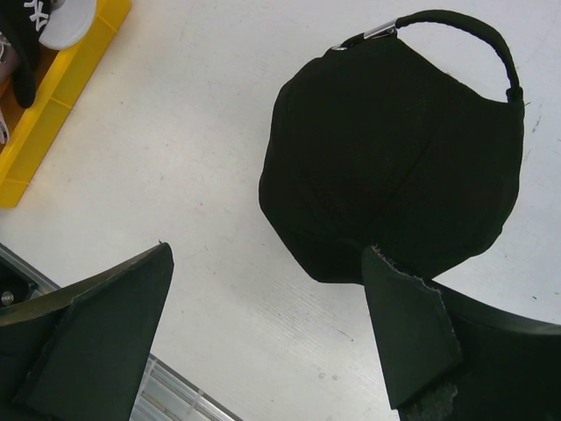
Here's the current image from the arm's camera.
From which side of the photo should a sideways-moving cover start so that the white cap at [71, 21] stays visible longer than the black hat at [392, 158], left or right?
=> right
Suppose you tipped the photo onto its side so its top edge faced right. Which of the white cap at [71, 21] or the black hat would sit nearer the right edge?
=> the white cap
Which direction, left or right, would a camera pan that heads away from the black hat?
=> left
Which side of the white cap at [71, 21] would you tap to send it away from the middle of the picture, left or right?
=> right
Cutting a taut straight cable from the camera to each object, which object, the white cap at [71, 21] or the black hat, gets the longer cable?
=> the white cap
